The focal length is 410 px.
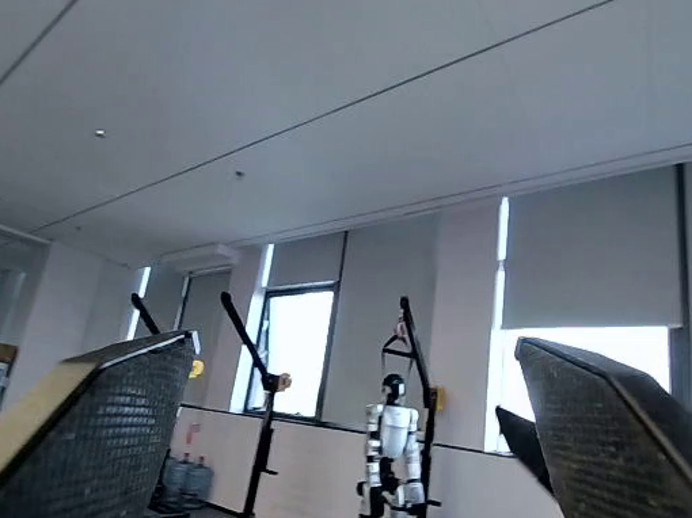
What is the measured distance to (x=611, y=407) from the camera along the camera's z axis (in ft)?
0.196

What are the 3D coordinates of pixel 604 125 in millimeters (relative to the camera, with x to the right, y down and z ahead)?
(1238, -633, 2011)

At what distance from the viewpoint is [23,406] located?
5.7 centimetres

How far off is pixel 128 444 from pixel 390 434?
87.05 inches

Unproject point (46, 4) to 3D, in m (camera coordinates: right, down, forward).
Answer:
(-1.302, -1.100, 1.997)

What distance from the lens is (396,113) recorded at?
219.1cm

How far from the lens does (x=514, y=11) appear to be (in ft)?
5.341

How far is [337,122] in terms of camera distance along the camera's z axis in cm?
233.7

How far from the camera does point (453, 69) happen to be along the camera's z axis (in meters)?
1.899

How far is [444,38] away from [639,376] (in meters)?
1.978

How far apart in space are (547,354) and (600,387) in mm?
19

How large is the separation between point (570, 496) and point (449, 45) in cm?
199.8

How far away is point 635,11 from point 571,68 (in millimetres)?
281

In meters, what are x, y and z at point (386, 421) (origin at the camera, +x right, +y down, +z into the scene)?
(0.212, 0.863, 2.093)

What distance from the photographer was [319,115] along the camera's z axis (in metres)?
2.320

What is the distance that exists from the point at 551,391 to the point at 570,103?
222.2 cm

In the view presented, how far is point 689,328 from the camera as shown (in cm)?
195.7

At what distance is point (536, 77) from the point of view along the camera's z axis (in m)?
1.851
